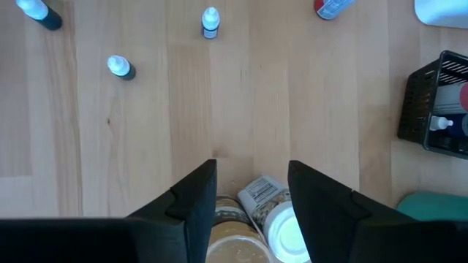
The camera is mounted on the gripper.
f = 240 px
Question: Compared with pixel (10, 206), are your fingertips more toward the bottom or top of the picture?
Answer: top

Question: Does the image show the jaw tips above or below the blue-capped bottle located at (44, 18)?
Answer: below

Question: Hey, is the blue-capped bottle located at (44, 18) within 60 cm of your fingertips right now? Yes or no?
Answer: yes

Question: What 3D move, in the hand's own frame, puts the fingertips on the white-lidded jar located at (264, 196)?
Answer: 1.8 cm right, then 7.9 cm down, then 8.9 cm forward

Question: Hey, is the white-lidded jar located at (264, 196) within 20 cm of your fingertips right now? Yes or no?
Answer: yes

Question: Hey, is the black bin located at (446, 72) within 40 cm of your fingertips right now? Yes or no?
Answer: yes

